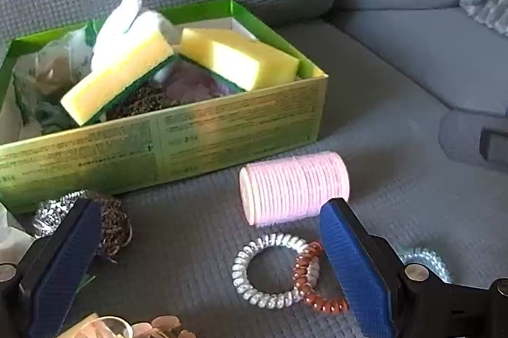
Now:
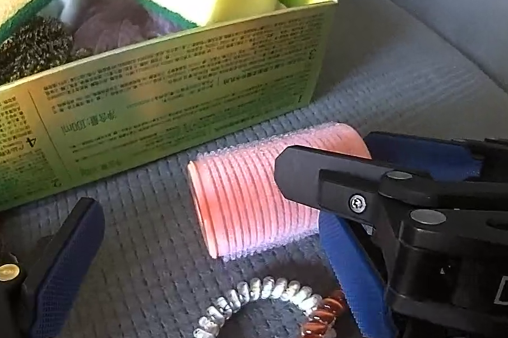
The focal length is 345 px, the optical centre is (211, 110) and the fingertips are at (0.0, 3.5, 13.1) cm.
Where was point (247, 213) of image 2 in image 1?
[273, 201]
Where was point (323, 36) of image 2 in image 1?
[320, 97]
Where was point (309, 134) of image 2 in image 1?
[313, 158]
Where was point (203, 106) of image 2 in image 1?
[247, 136]
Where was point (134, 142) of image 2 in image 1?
[206, 156]
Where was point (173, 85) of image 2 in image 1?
[231, 123]
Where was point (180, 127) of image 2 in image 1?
[233, 149]
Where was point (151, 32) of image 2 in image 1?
[215, 93]
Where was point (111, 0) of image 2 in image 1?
[190, 71]
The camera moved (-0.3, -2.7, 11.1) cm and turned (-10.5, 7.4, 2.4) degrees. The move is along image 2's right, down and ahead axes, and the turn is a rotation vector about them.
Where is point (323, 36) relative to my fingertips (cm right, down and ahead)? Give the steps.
Match in image 1: (320, 97)
Lens distortion: small
Without the rotation = (320, 97) rotated by (10.5, -7.4, -2.4) degrees = (273, 30)
Parallax in x = 273 - 323 = -50 px
Pixels from centre = 273 - 211 = 62 px
Depth = (focal length · move right - pixels from centre · move ahead) / parallax = (345 · (-0.3) - 62 · 11.1) / (-50) = (-103.5 - 688.2) / (-50) = -791.7 / (-50) = 15.8 cm
Right of the camera ≈ 5.4 cm
Down from the camera ≈ -3.6 cm
From the fingertips = (right, down, depth) - fingertips = (5.4, -3.6, 15.8) - (0.0, 3.5, 13.1) = (5.4, -7.1, 2.7) cm
Is that point where the fingertips would close? no
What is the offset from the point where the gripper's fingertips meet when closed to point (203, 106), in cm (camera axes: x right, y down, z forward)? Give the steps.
Match in image 1: (247, 136)
Lens distortion: small
Without the rotation = (247, 136) rotated by (10.5, -7.4, -2.4) degrees = (202, 72)
Parallax in y = 72 - 106 = -34 px
Pixels from centre = 72 - 110 = -38 px
Depth = (focal length · move down - pixels from centre · move ahead) / parallax = (345 · (-2.7) - (-38) · 11.1) / (-34) = (-931.5 - (-421.8)) / (-34) = -509.7 / (-34) = 15.0 cm
Right of the camera = (x - centre x) · depth / focal length = (203 - 211) · 15.0 / 345 = -0.3 cm
Down from the camera = (y - centre y) · depth / focal length = (106 - 110) · 15.0 / 345 = -0.2 cm
From the fingertips = (right, down, depth) - fingertips = (-0.3, -0.2, 15.0) - (0.0, 3.5, 13.1) = (-0.3, -3.7, 1.9) cm
Is that point where the fingertips would close? no
